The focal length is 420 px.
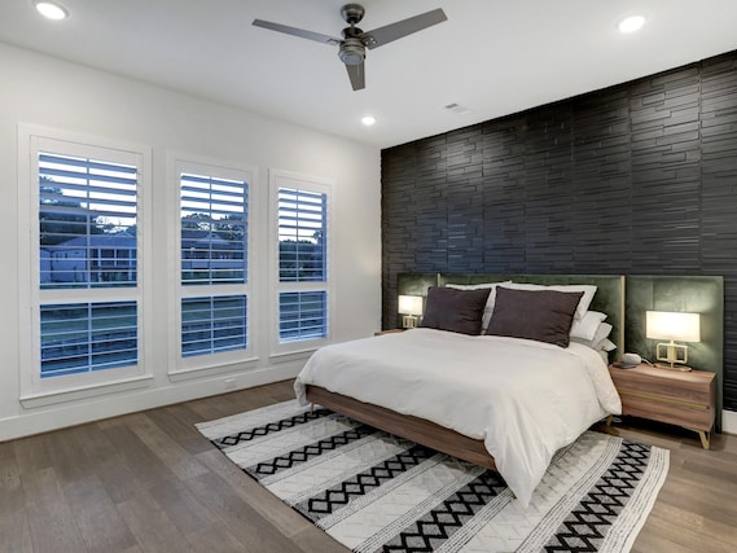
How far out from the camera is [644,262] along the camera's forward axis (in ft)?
11.8

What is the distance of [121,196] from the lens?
349cm

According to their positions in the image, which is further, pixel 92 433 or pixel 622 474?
pixel 92 433

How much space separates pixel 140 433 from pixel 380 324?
3308 millimetres

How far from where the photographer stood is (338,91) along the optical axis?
383cm

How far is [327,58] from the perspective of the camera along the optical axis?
322 cm

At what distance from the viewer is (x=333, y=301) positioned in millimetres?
5147

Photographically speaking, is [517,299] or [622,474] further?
[517,299]

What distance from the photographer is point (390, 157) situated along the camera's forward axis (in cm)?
571

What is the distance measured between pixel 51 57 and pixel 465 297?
3994mm

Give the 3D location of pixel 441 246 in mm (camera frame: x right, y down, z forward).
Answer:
(885, -365, 5131)

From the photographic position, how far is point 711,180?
327cm

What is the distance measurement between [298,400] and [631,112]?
12.5ft

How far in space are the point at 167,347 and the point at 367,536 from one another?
105 inches

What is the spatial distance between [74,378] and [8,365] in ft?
1.42

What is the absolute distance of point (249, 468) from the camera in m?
2.64

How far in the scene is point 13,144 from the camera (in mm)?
3023

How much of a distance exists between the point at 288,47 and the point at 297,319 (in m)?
2.81

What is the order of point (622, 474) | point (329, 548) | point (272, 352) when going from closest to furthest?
1. point (329, 548)
2. point (622, 474)
3. point (272, 352)

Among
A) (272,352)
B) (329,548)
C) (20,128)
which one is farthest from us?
(272,352)

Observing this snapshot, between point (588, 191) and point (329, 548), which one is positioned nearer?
point (329, 548)

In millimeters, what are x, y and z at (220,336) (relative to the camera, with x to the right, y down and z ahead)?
(-1486, 598, 4174)

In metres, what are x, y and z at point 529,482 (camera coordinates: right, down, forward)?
(0.82, 1.05, 2.14)
